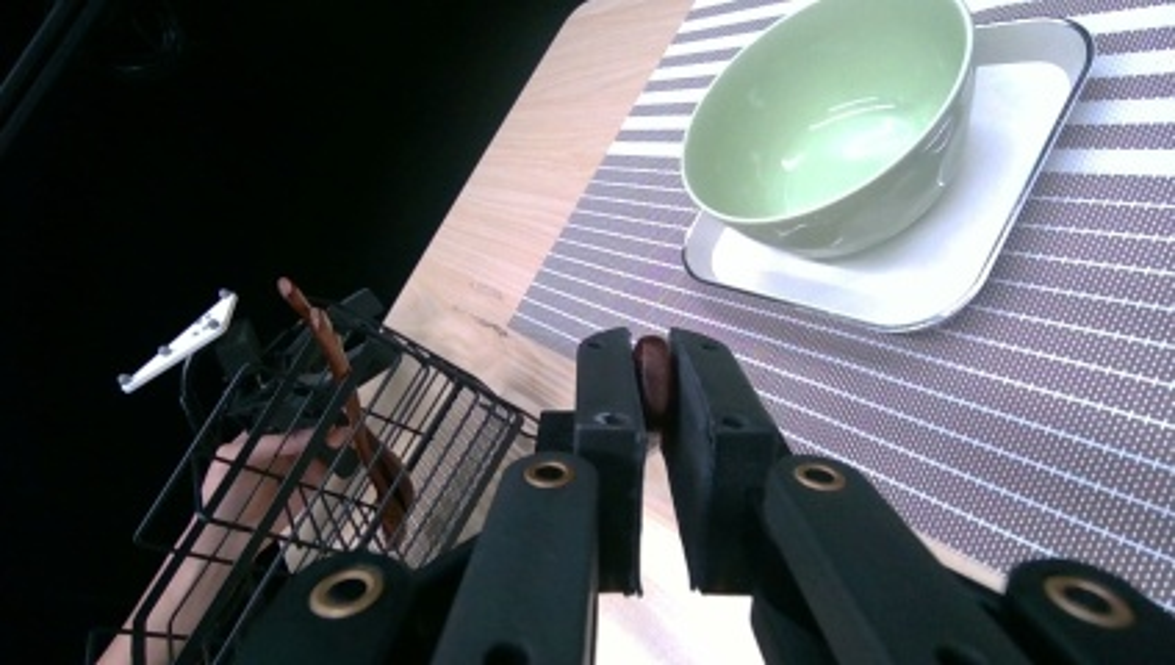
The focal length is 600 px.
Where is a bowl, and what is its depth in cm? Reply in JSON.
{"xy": [827, 131], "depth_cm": 30.1}
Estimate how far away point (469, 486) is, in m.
0.394
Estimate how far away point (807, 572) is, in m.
0.057
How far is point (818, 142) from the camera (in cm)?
30.3
